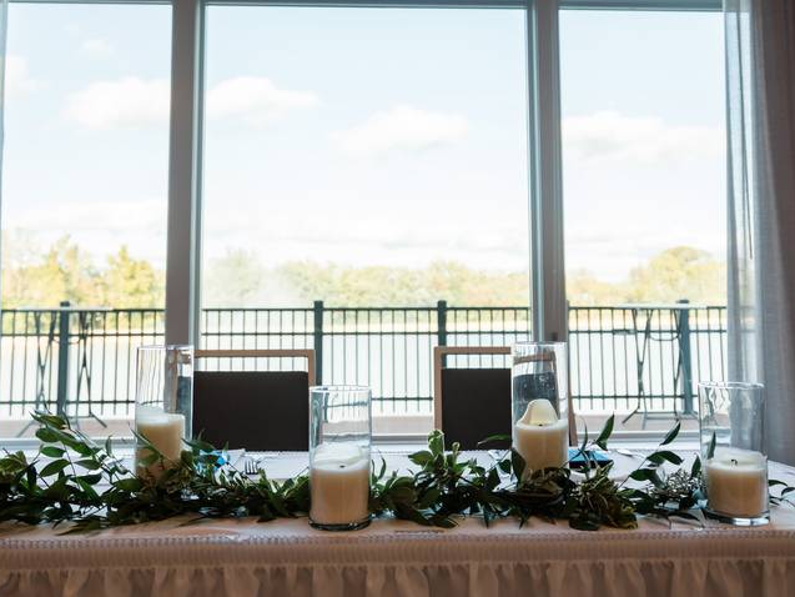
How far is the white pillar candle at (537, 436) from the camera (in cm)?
125.8
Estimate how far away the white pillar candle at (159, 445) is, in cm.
129.6
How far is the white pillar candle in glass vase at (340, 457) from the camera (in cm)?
113.8
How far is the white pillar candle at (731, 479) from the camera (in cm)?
115.4
